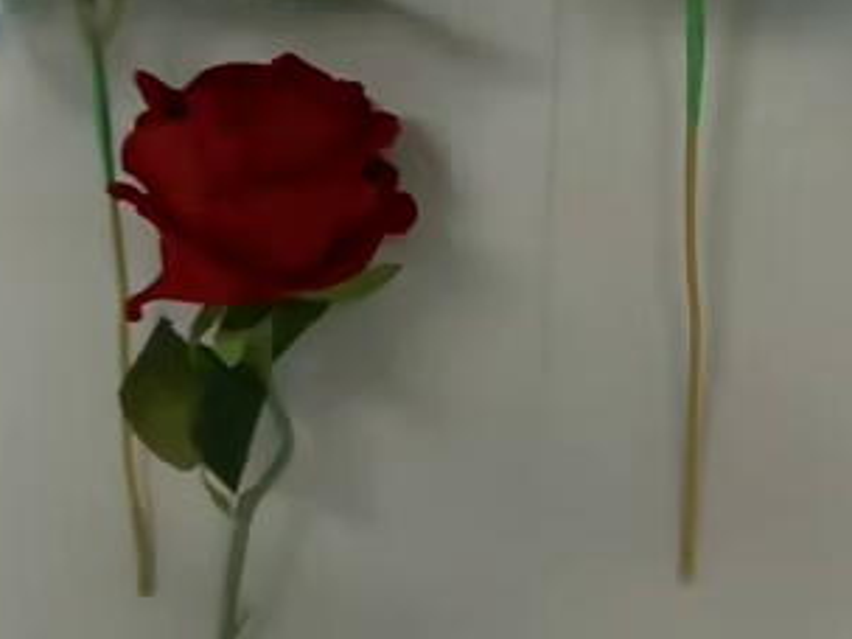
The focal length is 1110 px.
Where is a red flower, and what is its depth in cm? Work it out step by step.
Position in the image: (290, 177)
Opposite edges: (119, 198), (392, 165)
Size in pixels = √((392 - 119)² + (198 - 165)²) = 275 px
Actual size ≈ 7.6 cm
Depth = focal length × actual size / size in pixels = 1110 × 7.6 / 275 = 30.7 cm
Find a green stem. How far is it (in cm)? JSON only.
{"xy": [228, 626], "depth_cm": 40.2}
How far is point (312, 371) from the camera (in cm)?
36.5
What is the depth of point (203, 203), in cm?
28.8
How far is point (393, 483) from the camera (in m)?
0.363
